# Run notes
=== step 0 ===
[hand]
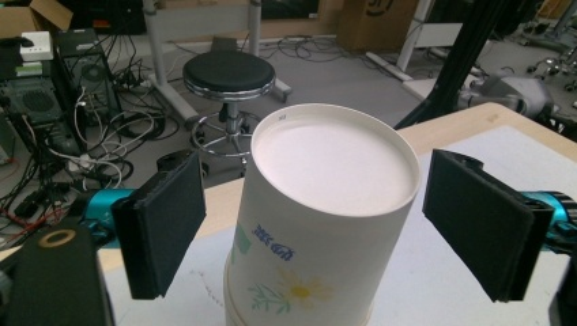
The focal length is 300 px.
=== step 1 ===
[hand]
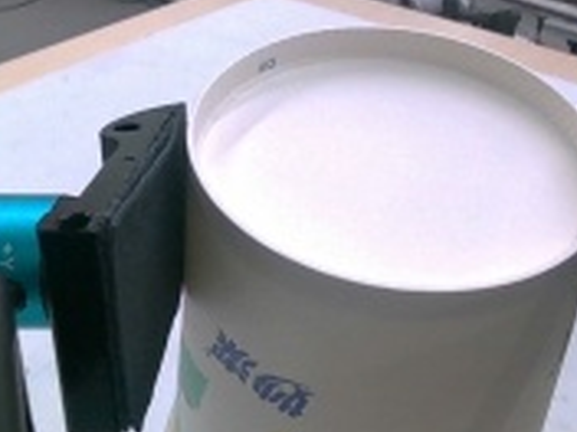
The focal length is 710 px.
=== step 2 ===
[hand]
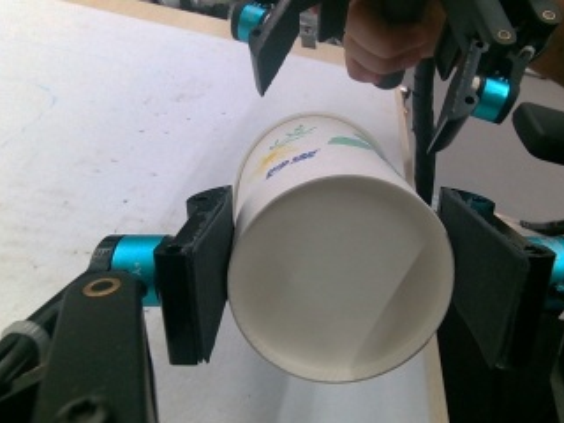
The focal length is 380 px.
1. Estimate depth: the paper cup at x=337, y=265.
That's 3.3 in.
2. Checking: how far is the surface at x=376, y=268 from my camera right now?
Its depth is about 3.3 in.
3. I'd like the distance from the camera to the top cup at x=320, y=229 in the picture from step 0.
Somewhere near 3.2 in.
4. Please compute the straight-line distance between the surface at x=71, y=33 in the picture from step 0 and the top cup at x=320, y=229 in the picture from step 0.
About 65.1 in.
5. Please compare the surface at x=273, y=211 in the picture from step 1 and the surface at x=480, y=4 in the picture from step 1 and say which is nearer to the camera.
Looks like the surface at x=273, y=211 in the picture from step 1.
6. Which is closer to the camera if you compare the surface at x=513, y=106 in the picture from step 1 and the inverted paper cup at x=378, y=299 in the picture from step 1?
The inverted paper cup at x=378, y=299 in the picture from step 1 sits closer.
